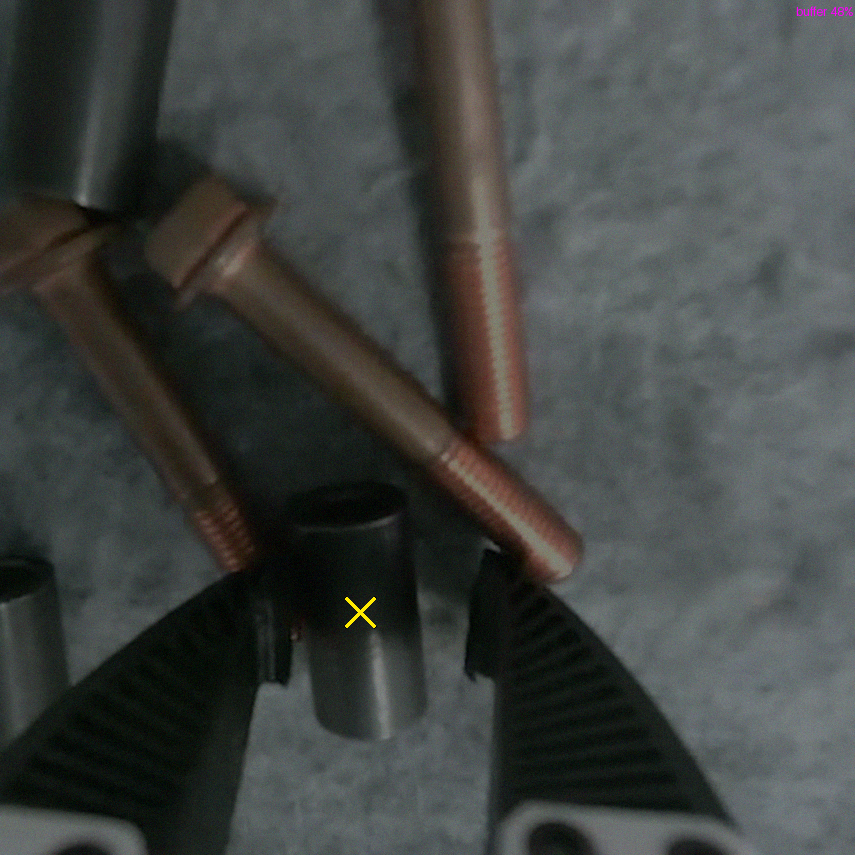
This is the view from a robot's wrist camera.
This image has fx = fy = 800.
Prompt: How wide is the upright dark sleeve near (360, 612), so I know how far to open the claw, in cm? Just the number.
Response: 1.6

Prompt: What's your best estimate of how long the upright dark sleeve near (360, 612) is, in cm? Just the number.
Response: 3.7

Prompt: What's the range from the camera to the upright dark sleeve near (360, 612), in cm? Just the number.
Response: 10.9

